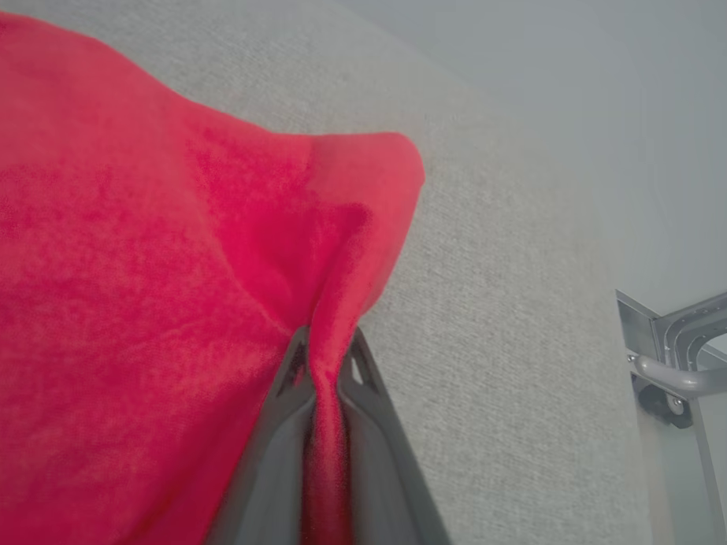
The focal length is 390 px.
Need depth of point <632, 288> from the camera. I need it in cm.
78.8 cm

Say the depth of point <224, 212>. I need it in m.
0.126 m

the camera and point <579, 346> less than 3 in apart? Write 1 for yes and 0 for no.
0

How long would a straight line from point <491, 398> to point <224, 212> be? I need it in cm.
12.1 cm

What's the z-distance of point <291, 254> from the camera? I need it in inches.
4.7 in

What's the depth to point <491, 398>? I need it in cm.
15.4 cm

